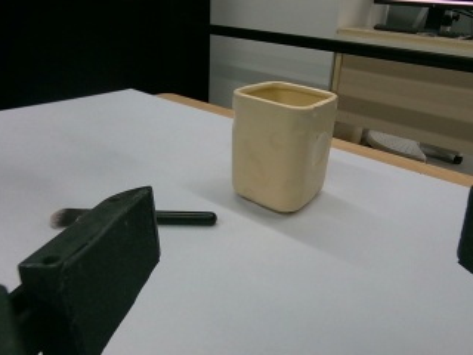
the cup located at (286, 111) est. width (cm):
9.4
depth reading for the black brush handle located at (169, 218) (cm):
28.4
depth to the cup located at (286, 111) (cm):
26.2
